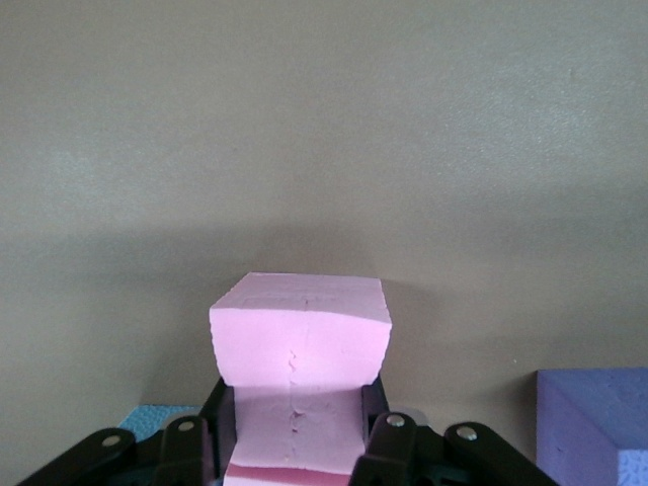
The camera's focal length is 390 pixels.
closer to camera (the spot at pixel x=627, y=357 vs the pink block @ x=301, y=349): the pink block @ x=301, y=349
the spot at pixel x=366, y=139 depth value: 0.180 meters
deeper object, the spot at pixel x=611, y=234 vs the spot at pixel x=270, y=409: the spot at pixel x=611, y=234
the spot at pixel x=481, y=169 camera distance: 0.179 meters
